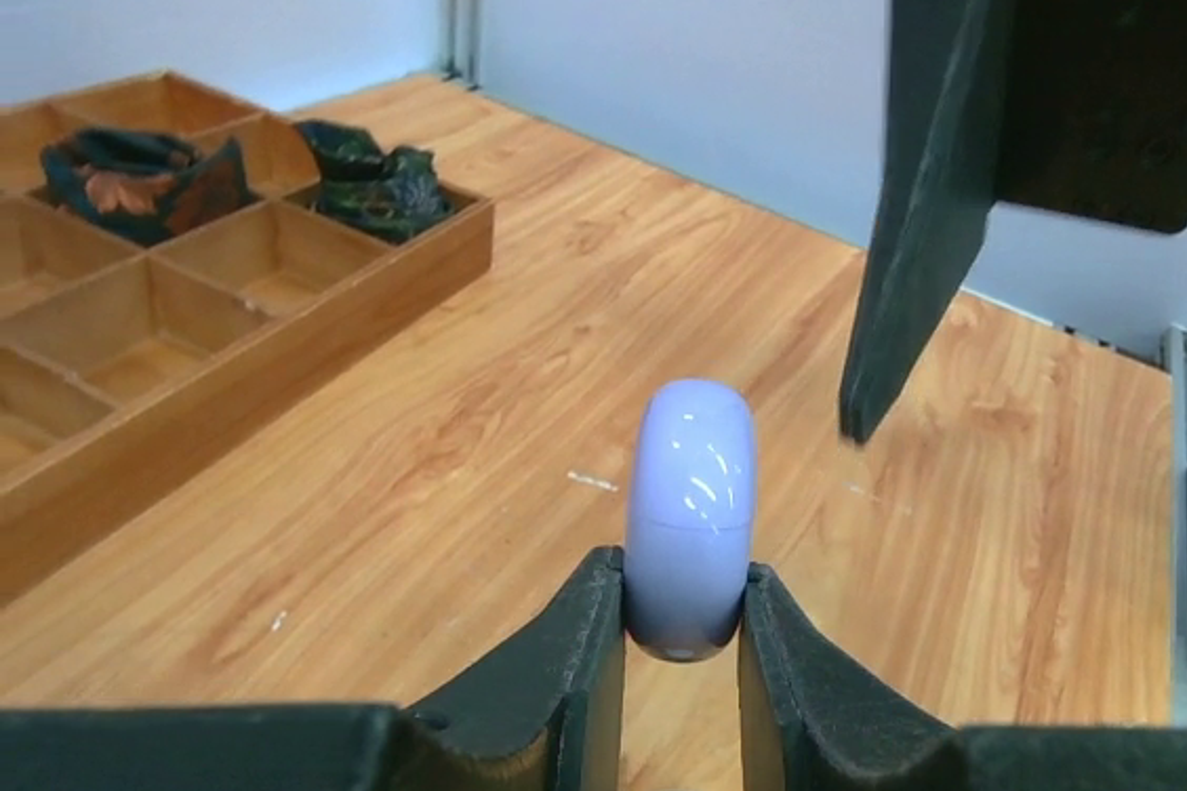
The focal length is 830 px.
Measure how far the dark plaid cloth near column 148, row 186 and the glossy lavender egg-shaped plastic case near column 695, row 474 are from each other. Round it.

Approximately 16 in.

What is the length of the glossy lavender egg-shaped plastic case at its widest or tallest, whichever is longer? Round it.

Maybe 2 in.

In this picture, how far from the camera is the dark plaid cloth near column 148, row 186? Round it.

16 in or so.

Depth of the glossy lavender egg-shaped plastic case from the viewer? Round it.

Roughly 5 in from the viewpoint.

